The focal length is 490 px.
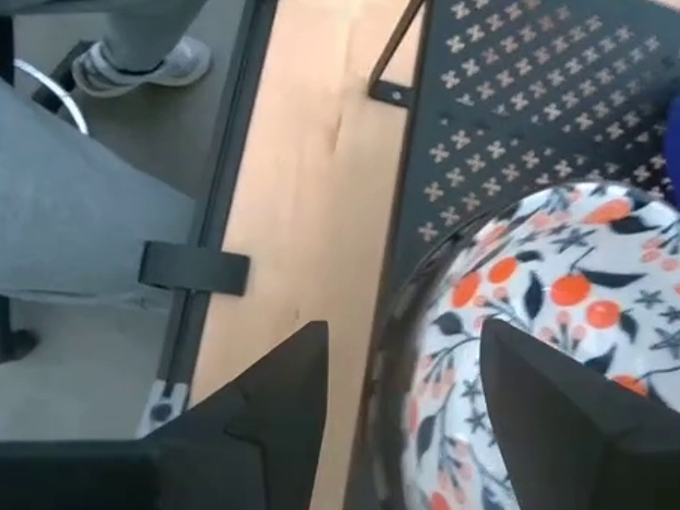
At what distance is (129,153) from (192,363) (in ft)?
3.019

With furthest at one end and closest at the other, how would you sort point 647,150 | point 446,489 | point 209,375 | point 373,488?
point 209,375, point 647,150, point 373,488, point 446,489

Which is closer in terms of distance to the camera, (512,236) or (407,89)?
(512,236)

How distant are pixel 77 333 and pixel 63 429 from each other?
189 millimetres

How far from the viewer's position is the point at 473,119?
193mm

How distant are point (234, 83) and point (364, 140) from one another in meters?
0.092

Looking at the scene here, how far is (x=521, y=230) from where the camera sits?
0.146 meters

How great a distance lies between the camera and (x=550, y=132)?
7.88 inches

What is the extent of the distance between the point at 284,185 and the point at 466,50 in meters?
0.155

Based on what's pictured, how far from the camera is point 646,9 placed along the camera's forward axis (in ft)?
0.716

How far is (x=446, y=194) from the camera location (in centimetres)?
18.7

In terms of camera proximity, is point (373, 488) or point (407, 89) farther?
point (407, 89)

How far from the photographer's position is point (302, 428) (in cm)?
7.7

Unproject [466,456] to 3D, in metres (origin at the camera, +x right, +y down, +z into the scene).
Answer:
(0.039, 0.063, 0.148)

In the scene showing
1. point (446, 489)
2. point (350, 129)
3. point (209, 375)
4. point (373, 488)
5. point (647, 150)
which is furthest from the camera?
point (350, 129)

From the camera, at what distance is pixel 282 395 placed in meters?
0.068

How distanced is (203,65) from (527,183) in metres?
1.061

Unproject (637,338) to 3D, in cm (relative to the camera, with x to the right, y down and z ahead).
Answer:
(9.8, 2.8, 15.4)

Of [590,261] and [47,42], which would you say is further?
[47,42]

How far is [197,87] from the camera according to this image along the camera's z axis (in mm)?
1127

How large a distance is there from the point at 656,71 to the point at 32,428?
1.148m

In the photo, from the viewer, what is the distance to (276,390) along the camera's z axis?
0.229ft

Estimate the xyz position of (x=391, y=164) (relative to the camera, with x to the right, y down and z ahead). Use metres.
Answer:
(0.036, -0.063, 0.333)
